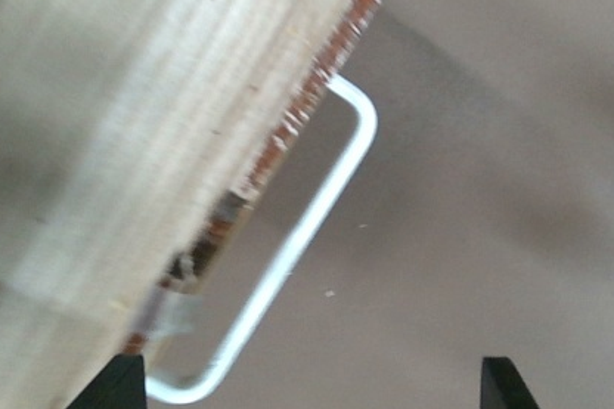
Quick one: depth of the handle? Tell me briefly.
=> 26.3 cm or so.
What would it take, sideways and vertically, for the arm to point at the handle? Answer in a sentence.
=> It needs 7.3 cm left and 4.7 cm down.
